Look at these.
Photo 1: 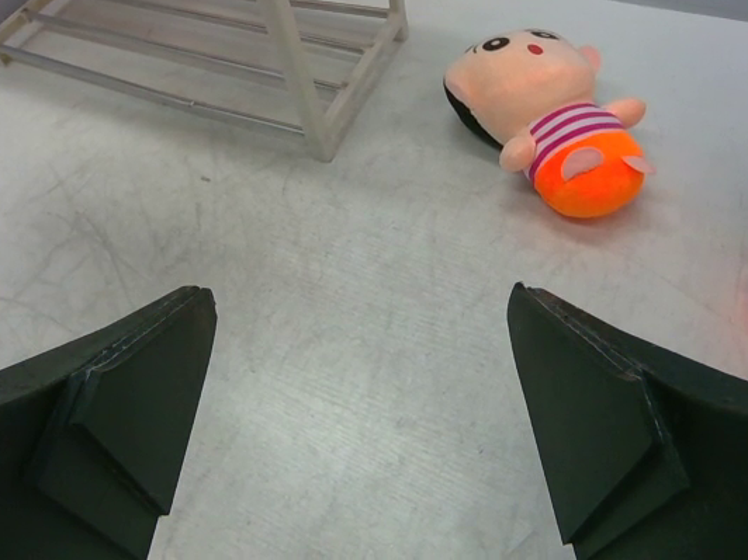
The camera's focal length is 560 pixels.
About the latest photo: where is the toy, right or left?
right
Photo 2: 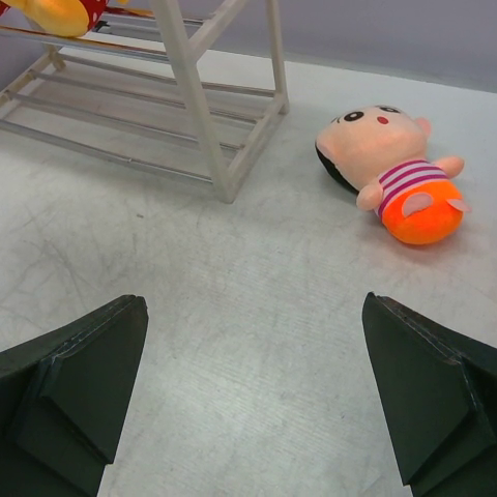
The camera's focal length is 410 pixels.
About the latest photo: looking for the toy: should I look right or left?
right
